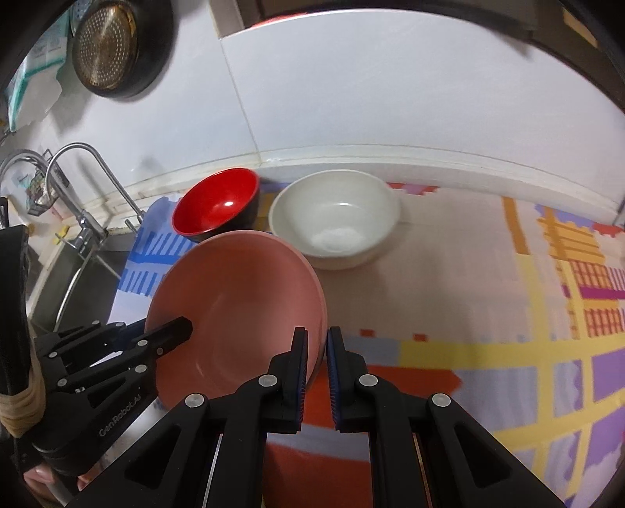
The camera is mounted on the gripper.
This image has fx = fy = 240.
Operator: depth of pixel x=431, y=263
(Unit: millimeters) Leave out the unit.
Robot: 232
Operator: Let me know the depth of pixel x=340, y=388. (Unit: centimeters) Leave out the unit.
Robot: 7
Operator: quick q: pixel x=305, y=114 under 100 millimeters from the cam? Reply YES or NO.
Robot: NO
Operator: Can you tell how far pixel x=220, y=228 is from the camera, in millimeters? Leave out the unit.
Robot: 230
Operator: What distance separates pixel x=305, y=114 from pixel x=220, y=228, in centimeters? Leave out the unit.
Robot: 17
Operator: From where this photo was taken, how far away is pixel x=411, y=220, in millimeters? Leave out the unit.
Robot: 264
